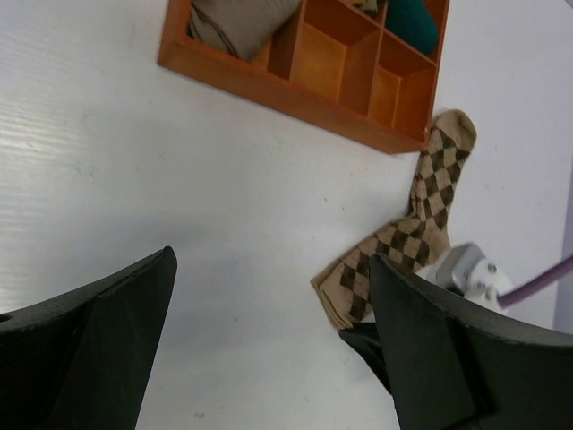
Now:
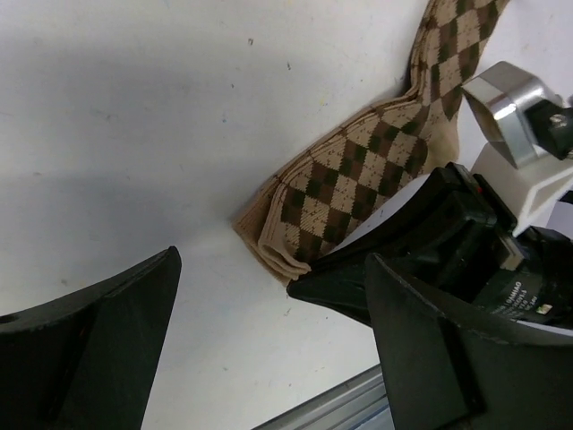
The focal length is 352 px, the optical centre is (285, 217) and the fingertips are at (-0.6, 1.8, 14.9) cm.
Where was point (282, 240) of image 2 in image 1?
[342, 298]
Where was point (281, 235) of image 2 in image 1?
[341, 294]
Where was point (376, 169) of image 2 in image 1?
[397, 259]
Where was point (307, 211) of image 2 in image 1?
[357, 282]
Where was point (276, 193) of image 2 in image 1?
[337, 267]
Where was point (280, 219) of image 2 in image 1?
[340, 283]
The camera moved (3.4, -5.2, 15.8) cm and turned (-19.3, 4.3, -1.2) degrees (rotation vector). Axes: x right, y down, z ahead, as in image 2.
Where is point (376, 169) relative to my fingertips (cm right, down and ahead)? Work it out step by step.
Same point in image 1: (397, 259)
Lens distortion: small, but there's too little parallax to triangulate reliably
Depth ≈ 24.5 cm
Right of the camera = (x − centre x) × depth ÷ focal length = (376 − 285) × 24.5 ÷ 352 = 6.3 cm
Down from the camera = (y − centre y) × depth ÷ focal length = (169 − 217) × 24.5 ÷ 352 = -3.3 cm
Offset = (right, down, depth) − fingertips = (6.3, -3.3, 24.5) − (-0.6, 1.8, 14.9) = (6.9, -5.1, 9.6) cm
Between the fingers? no
